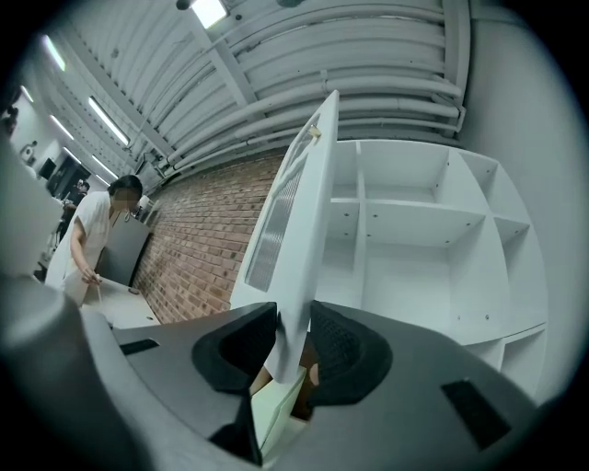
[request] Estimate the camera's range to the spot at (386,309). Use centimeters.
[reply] 39.4 centimeters
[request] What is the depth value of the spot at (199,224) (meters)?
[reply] 1.082 meters
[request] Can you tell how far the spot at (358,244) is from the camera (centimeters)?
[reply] 28.1 centimeters
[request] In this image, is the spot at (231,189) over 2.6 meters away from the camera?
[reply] No
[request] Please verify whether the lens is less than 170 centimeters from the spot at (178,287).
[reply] Yes
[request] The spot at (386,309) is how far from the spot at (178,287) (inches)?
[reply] 50.2 inches
